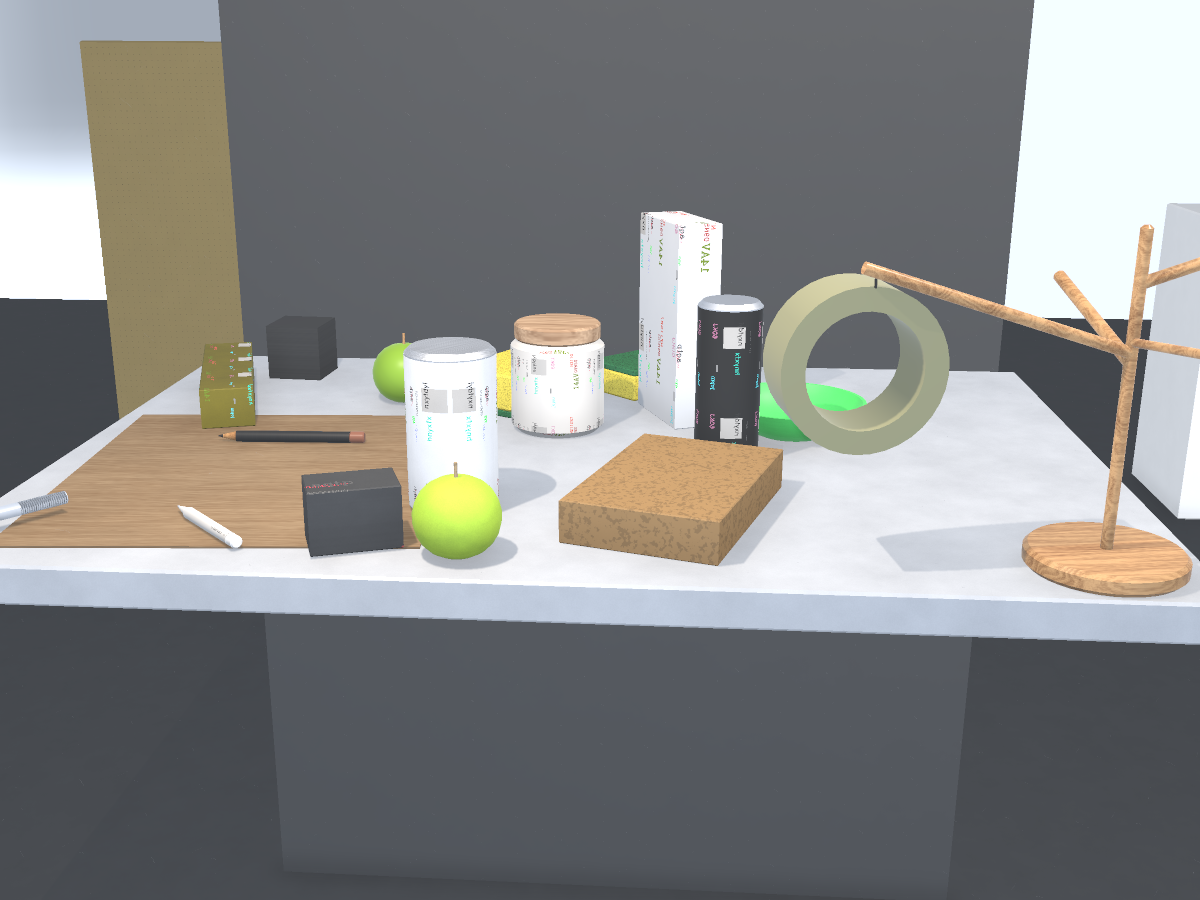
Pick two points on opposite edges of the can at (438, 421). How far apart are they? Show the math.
Actual size ~ 6.4 cm
Endpoints: (406, 423), (496, 420)
Size in pixels = sqrt((496 - 406)**2 + (423 - 420)**2) = 90 px
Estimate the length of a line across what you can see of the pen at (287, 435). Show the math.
Actual size ~ 12.6 cm
Endpoints: (219, 435), (365, 437)
Size in pixels = sqrt((365 - 219)**2 + (437 - 435)**2) = 146 px
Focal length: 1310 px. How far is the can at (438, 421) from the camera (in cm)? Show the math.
Depth = focal length * actual size / size in pixels = 1310 * 6.4 / 90 = 93.2 cm
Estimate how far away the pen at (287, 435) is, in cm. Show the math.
Depth = focal length * actual size / size in pixels = 1310 * 12.6 / 146 = 113.1 cm
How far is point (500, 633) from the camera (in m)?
1.657
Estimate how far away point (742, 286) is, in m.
1.507
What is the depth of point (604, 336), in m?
1.535
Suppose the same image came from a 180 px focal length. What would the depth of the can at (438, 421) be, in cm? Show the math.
Depth = focal length * actual size / size in pixels = 180 * 6.4 / 90 = 12.8 cm
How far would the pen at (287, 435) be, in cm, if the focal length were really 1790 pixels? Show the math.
Depth = focal length * actual size / size in pixels = 1790 * 12.6 / 146 = 154.5 cm
